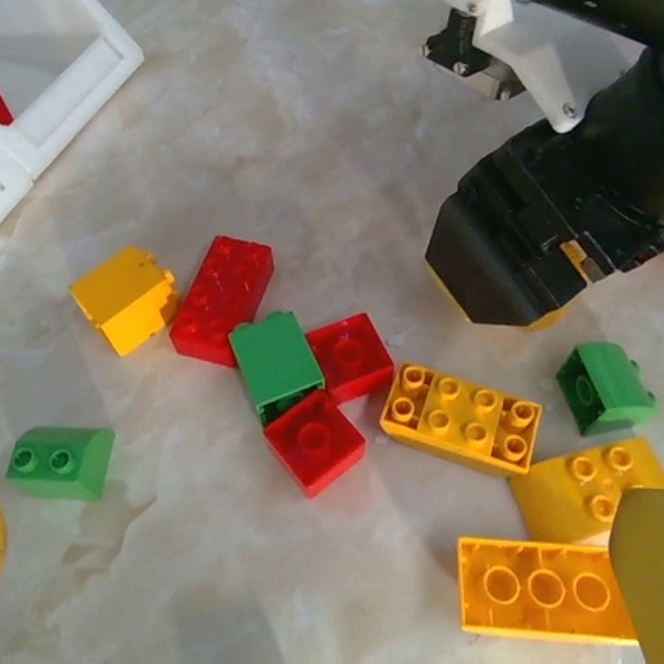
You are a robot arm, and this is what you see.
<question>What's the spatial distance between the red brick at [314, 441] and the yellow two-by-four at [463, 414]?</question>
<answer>2.5 inches</answer>
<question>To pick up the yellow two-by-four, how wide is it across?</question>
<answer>1.3 inches</answer>
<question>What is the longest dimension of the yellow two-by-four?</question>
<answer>2.5 inches</answer>
